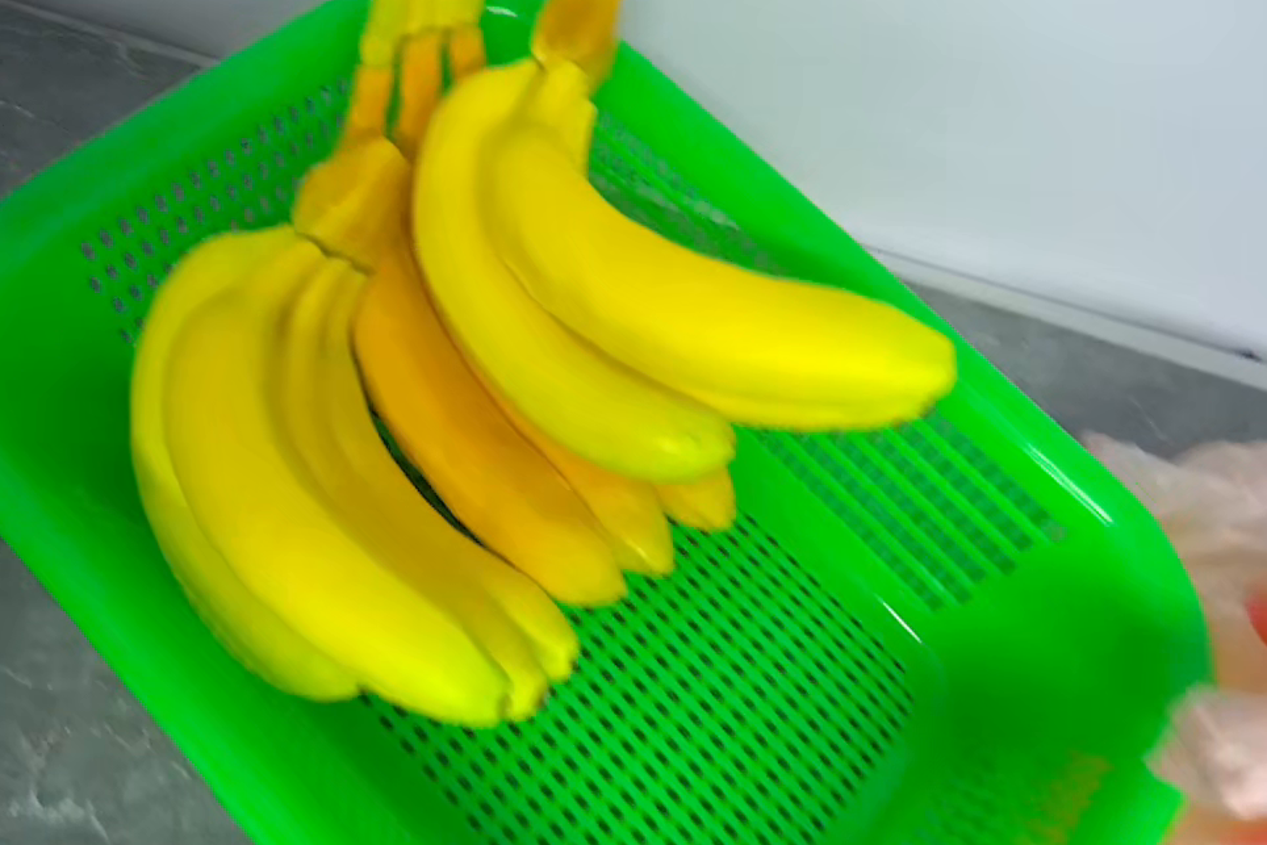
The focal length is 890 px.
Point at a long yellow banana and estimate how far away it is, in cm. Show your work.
Location: (293, 555)
Edge pixels: (222, 299), (396, 703)
Span in the image = √((396 − 222)² + (703 − 299)²) = 440 px
True span ≈ 13.6 cm
Depth = focal length × true span / span in the image = 890 × 13.6 / 440 = 27.5 cm
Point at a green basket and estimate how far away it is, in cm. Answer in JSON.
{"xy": [828, 802], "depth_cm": 34.4}
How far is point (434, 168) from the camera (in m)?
0.30
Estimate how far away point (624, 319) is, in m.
0.27
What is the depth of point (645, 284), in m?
0.26
